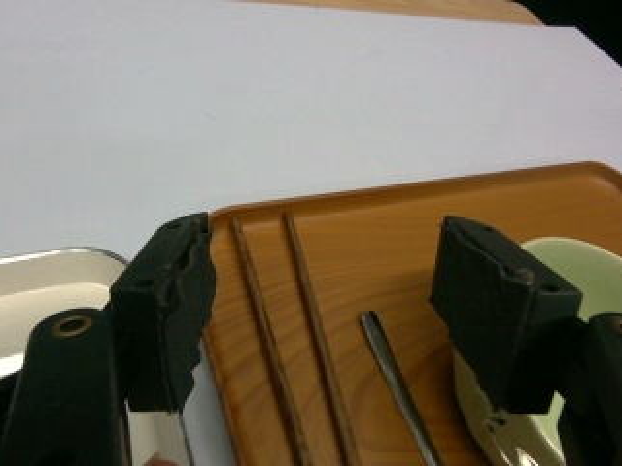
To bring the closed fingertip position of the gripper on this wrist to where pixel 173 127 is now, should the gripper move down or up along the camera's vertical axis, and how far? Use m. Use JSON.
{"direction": "up", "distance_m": 0.073}

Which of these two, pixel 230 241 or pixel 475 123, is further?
pixel 475 123

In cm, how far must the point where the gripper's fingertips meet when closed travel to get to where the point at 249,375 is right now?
9.6

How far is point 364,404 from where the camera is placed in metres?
0.19

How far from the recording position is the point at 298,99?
1.017 ft

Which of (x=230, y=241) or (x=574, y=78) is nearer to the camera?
(x=230, y=241)

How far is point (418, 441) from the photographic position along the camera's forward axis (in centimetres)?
19.0

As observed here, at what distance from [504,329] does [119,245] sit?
18.0cm

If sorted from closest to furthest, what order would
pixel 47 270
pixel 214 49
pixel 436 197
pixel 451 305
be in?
pixel 451 305 → pixel 47 270 → pixel 436 197 → pixel 214 49

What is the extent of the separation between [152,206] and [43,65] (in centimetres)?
12.9

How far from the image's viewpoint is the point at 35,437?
0.05 meters

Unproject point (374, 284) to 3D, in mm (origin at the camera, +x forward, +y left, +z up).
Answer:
(231, -34, -28)

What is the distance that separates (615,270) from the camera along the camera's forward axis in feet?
0.68

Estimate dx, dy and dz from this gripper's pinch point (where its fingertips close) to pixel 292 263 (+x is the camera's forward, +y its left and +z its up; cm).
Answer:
(11.0, 1.3, -0.9)

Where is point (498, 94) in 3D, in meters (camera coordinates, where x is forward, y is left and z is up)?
(0.410, -0.178, 0.132)

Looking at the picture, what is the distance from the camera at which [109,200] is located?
0.21 metres

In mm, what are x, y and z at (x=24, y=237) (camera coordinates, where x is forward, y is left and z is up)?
(189, 136, -2)

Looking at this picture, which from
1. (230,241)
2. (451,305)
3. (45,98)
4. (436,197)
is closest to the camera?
(451,305)

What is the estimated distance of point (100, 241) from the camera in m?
0.20

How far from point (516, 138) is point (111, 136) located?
1.062 ft

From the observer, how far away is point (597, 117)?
0.45m

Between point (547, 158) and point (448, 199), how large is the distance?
5.52 inches

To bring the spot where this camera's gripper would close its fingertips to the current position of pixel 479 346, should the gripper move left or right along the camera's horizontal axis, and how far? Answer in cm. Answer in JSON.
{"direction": "right", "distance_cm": 3.0}

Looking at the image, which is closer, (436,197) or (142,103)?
(142,103)

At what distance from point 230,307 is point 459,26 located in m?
0.43

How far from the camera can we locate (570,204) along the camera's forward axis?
13.22 inches

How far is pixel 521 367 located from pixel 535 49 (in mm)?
537
